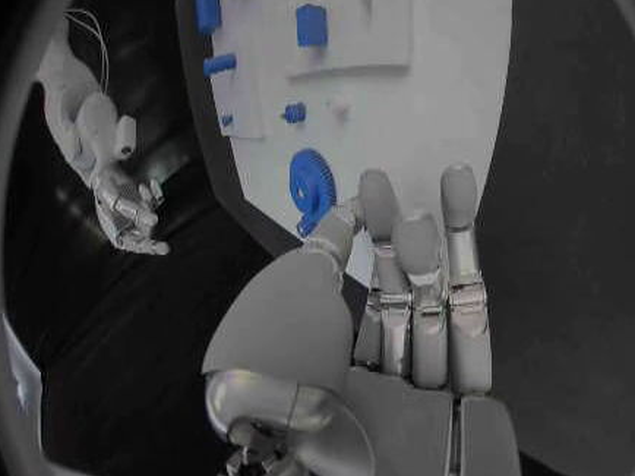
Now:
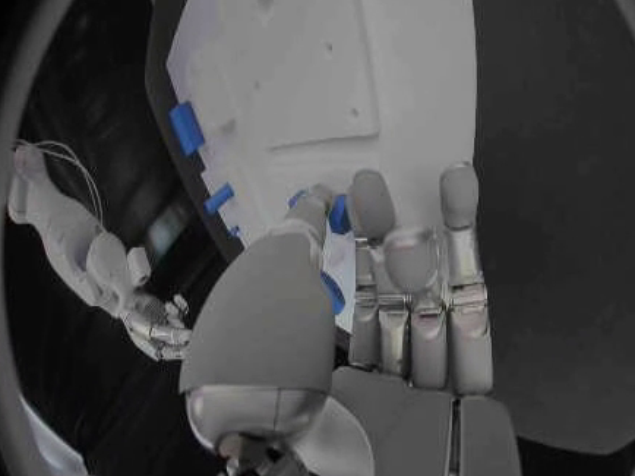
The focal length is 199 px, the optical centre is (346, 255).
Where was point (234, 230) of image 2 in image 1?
[226, 120]
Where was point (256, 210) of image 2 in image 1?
[257, 82]
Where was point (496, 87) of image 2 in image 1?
moved
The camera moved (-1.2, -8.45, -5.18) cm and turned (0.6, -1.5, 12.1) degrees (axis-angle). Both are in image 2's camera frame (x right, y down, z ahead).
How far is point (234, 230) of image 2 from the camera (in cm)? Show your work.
In image 1: (226, 120)
Lens distortion: too large to triangulate
Estimated depth ≈ 28.9 cm
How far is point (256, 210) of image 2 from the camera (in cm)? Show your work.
In image 1: (257, 82)
Lens distortion: too large to triangulate
Estimated depth ≈ 23.6 cm
